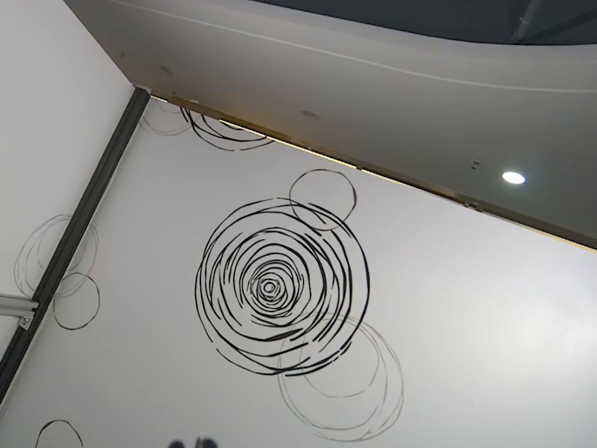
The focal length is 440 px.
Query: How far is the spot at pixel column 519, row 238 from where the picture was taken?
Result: ~0.826 m
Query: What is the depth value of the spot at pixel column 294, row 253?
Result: ~0.855 m
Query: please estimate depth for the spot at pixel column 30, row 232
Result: ~0.793 m
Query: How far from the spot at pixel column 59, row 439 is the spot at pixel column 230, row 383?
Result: ~0.377 m
